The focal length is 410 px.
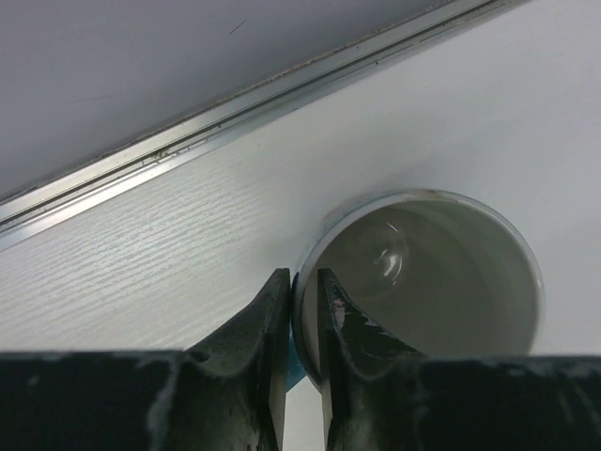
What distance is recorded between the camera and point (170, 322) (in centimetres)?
22.6

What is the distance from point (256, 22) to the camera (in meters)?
0.180

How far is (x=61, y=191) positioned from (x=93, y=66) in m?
0.114

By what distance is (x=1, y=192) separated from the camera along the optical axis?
0.768 feet

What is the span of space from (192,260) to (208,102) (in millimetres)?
93

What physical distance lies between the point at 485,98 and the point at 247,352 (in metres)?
0.220

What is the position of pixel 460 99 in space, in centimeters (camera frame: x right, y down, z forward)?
(9.3, -7.3, 23.2)

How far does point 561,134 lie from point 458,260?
0.446 feet

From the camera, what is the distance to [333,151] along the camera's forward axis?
0.749 ft

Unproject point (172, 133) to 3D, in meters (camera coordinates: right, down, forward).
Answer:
(-0.078, -0.056, 0.248)

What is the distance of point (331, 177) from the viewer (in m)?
0.229

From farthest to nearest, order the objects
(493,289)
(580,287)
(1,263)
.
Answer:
(580,287) > (1,263) > (493,289)

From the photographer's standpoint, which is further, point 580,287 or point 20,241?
point 580,287

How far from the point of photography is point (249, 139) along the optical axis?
22.6cm

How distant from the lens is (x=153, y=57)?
0.561 feet

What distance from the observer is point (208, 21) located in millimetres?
162

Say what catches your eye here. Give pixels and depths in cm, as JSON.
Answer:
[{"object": "cup", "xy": [458, 272], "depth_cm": 16.3}]

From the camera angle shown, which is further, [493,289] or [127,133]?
[127,133]
